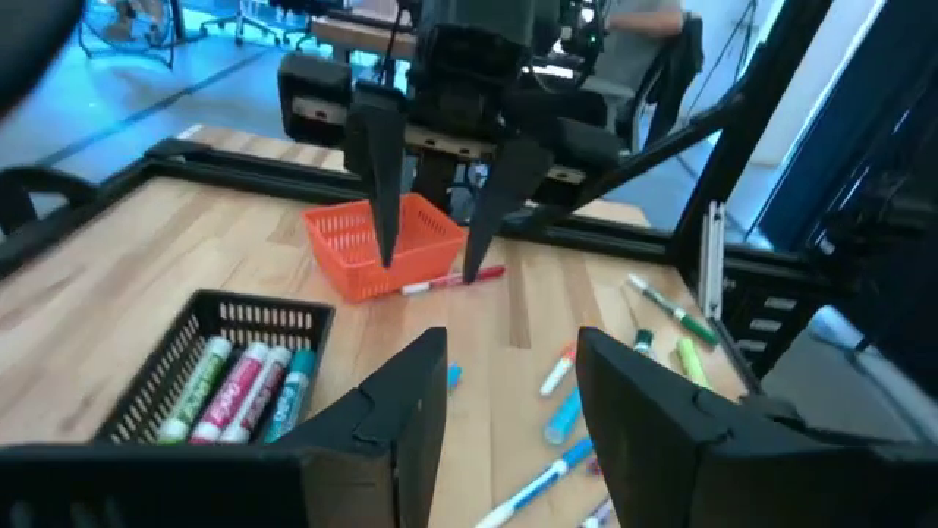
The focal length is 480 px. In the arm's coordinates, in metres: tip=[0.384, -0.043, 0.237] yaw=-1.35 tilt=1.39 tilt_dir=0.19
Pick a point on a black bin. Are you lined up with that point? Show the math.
Black bin: at (220, 365)
Spot straight below the gripper: below the image
Error right in the image ≈ -0.176 m
Error up in the image ≈ 0.198 m
Image right, in the arm's axes = (cos(yaw), sin(yaw)) = (cos(-1.35), sin(-1.35)) = (0.219, -0.976)
Image up, in the arm's axes = (-sin(yaw), cos(yaw)) = (0.976, 0.219)
Move = error right * image right + error up * image up = -0.176 * (0.219, -0.976) + 0.198 * (0.976, 0.219) = (0.155, 0.215) m
New position = tip + move = (0.384, -0.043) + (0.155, 0.215) = (0.539, 0.172) m
Length of the move = sqrt(0.155^2 + 0.215^2) = 0.265 m
Lined up (within 0.02 m)? 0.265 >= 0.02, so no
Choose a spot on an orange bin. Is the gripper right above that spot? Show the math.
Orange bin: at (352, 270)
Spot straight below the gripper: below the image
Error right in the image ≈ -0.095 m
Error up in the image ≈ 0.298 m
Image right, in the arm's axes = (cos(yaw), sin(yaw)) = (cos(-1.35), sin(-1.35)) = (0.219, -0.976)
Image up, in the arm's axes = (-sin(yaw), cos(yaw)) = (0.976, 0.219)
Move = error right * image right + error up * image up = -0.095 * (0.219, -0.976) + 0.298 * (0.976, 0.219) = (0.270, 0.158) m
New position = tip + move = (0.384, -0.043) + (0.270, 0.158) = (0.654, 0.115) m
Length of the move = sqrt(0.270^2 + 0.158^2) = 0.313 m
Lined up (within 0.02 m)? 0.313 >= 0.02, so no
